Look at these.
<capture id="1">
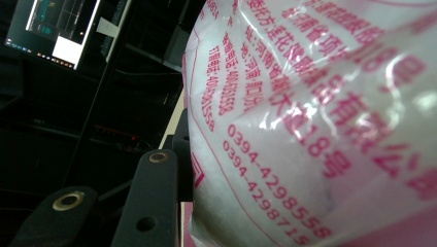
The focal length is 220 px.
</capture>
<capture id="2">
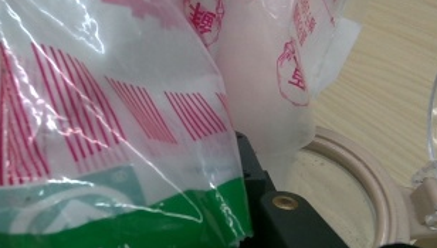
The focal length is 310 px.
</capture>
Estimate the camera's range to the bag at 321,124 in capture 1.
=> Its depth is about 0.05 m.
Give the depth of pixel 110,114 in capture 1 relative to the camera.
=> Maybe 1.66 m.
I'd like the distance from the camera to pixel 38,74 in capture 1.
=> I'd estimate 1.73 m.
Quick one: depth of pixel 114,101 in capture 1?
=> Somewhere near 1.55 m.
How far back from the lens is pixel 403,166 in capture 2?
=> The depth is 0.23 m.
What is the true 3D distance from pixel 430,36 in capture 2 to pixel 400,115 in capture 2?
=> Straight line: 0.12 m.
